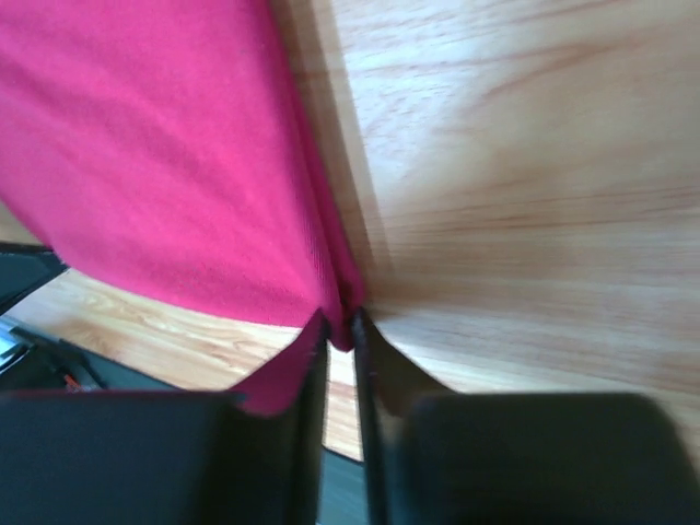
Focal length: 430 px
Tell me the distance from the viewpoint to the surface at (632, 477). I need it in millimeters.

30

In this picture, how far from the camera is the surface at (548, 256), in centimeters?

9.8

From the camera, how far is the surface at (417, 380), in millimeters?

84

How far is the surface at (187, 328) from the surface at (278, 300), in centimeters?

11.1

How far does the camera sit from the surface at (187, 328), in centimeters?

24.1

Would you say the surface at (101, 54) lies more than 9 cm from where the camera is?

yes

